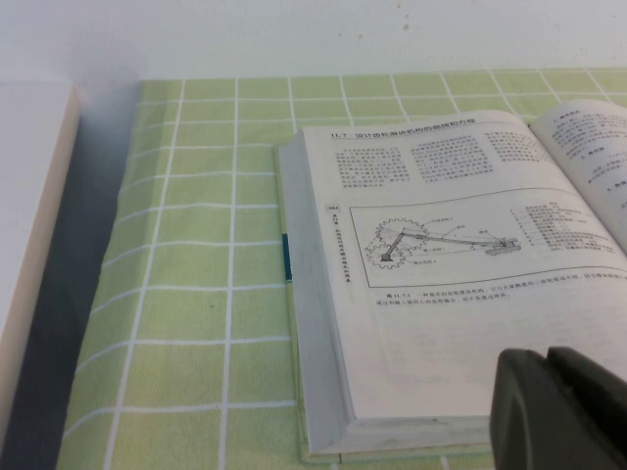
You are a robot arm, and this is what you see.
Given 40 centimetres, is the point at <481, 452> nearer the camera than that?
yes
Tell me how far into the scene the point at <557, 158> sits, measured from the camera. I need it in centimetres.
approx. 44.1 centimetres
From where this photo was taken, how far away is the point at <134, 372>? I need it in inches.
approx. 11.5 inches
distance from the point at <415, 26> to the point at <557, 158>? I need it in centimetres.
approx. 18.8 centimetres
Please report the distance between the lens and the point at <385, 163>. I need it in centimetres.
approx. 42.0 centimetres
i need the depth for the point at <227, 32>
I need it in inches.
approx. 20.6 inches
